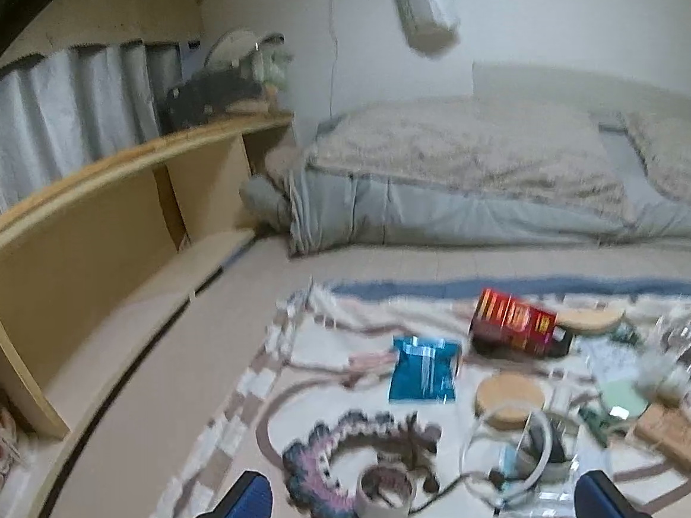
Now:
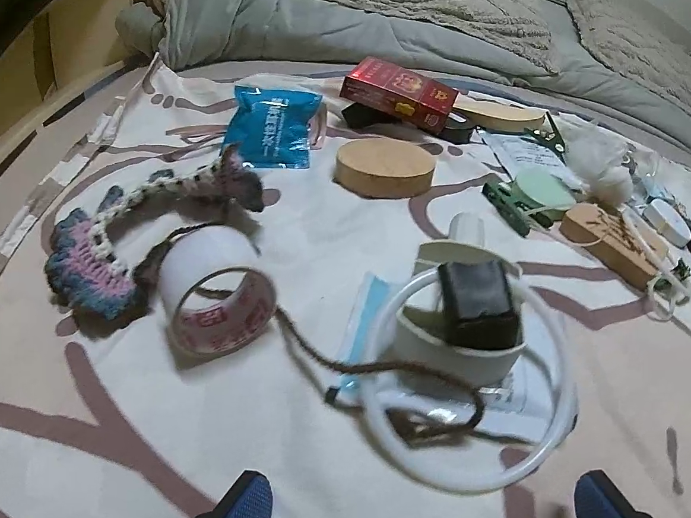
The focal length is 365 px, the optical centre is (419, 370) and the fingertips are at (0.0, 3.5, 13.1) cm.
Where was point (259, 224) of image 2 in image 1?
[435, 463]
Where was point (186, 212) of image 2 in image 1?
[378, 446]
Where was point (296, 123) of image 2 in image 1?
[442, 366]
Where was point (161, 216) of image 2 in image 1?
[360, 449]
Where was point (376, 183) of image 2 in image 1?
[505, 422]
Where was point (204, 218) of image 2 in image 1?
[392, 451]
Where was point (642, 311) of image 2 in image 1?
[689, 489]
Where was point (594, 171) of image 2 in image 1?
[657, 379]
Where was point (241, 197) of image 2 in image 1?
[422, 447]
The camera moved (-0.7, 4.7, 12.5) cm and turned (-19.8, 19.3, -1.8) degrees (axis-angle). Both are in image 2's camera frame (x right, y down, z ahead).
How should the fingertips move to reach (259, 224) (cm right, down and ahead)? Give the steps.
In image 1: (435, 463)
Lens distortion: too large to triangulate
Depth by eye ≈ 17.3 cm
Right of the camera ≈ -8.7 cm
Down from the camera ≈ -8.0 cm
Offset = (right, down, depth) - fingertips = (-8.7, -8.0, 17.3) - (0.0, 3.5, 13.1) = (-8.7, -11.5, 4.2) cm
Would the fingertips close on that exact spot? no
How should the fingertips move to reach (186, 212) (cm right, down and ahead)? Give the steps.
In image 1: (378, 446)
Lens distortion: too large to triangulate
Depth by eye ≈ 16.1 cm
Right of the camera ≈ -13.2 cm
Down from the camera ≈ -9.0 cm
Offset = (right, down, depth) - fingertips = (-13.2, -9.0, 16.1) - (0.0, 3.5, 13.1) = (-13.2, -12.5, 3.0) cm
Would the fingertips close on that exact spot? no
